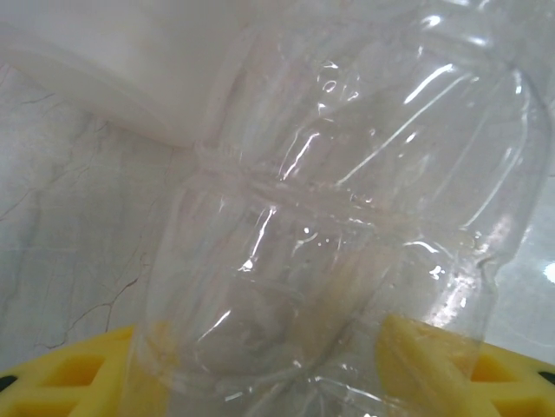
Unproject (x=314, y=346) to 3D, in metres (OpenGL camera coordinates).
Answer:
(0.012, -0.039, -0.098)

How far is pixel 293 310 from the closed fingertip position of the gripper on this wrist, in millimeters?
11

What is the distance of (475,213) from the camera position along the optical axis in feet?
0.348

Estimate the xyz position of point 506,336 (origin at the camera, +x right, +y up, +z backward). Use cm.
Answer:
(7.0, -3.8, -10.1)

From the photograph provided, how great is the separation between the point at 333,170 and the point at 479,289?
0.057m

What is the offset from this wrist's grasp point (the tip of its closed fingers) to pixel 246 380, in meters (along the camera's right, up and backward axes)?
(-0.008, -0.012, -0.002)

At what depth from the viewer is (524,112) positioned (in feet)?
0.365

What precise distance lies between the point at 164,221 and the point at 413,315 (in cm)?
8.3

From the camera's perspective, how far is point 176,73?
79 millimetres

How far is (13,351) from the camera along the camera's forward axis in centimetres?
11.0

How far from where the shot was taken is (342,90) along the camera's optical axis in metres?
0.115

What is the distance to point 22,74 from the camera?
125 millimetres

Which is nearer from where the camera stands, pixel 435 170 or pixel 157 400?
pixel 157 400

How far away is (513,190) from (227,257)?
0.093 metres

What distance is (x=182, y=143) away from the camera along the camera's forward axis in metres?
0.115

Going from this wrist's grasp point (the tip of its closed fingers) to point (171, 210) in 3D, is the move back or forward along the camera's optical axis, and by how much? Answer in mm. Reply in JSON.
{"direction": "forward", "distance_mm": 21}

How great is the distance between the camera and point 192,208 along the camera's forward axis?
11.2 centimetres

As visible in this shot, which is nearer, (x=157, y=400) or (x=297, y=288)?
(x=157, y=400)

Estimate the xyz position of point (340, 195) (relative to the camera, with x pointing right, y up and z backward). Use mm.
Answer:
(21, 5, -107)

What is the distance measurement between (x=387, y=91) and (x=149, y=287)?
4.02 inches

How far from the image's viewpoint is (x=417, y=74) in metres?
0.116

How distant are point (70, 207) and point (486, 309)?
0.138m

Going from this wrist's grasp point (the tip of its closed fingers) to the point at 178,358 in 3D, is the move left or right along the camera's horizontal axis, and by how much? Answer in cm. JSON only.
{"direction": "left", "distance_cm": 2.8}

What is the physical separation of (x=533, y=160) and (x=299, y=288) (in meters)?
0.086

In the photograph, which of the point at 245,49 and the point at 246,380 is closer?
the point at 246,380
